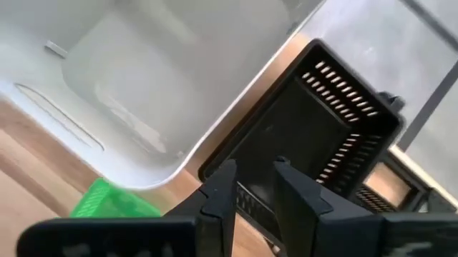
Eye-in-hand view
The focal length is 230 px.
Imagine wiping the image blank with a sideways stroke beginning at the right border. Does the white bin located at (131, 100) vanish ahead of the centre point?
no
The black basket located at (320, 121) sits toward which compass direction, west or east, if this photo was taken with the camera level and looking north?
east
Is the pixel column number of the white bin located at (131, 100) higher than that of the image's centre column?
no
